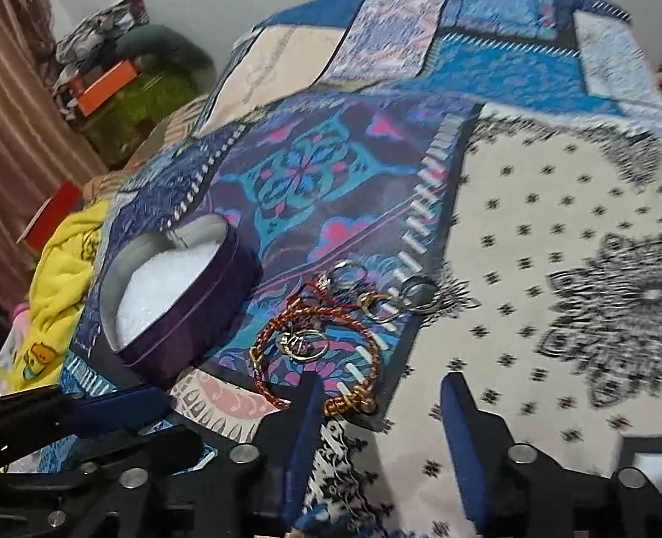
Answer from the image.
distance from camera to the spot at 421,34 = 0.51 m
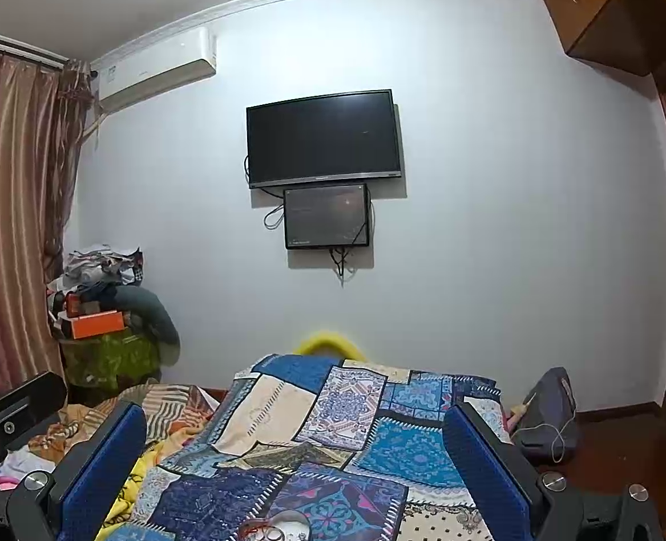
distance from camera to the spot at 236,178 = 1.77 m
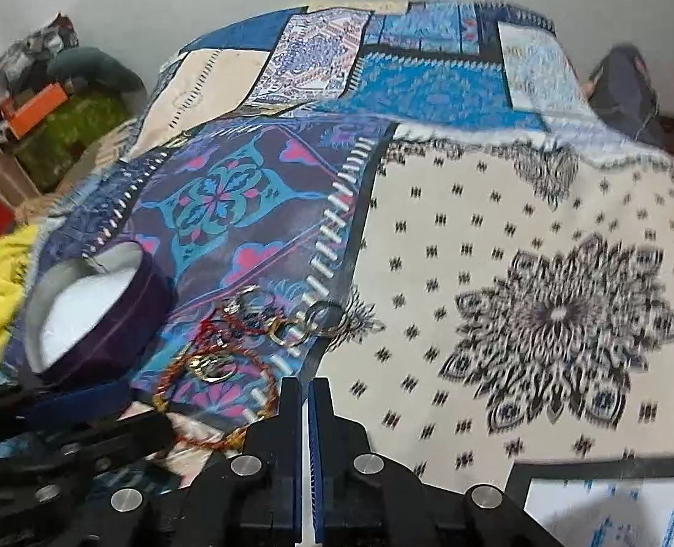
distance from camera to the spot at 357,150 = 0.25 m
